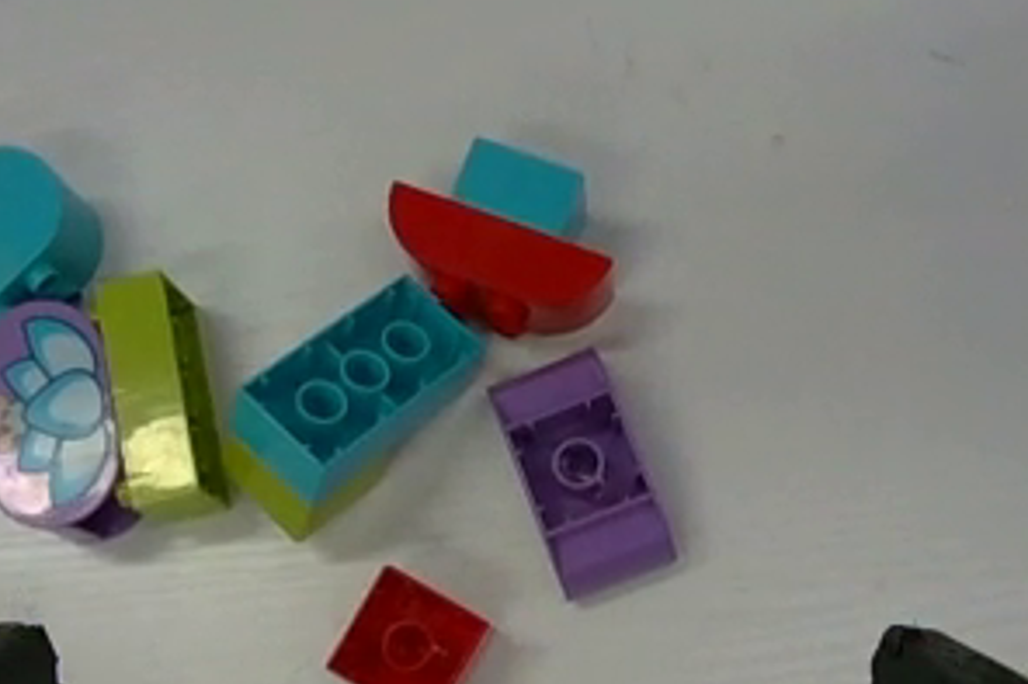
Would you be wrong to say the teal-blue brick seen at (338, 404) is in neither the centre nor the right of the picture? no
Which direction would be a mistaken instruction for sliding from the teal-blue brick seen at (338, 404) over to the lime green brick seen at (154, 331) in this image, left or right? right
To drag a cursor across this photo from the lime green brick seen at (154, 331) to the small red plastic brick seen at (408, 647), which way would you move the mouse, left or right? right
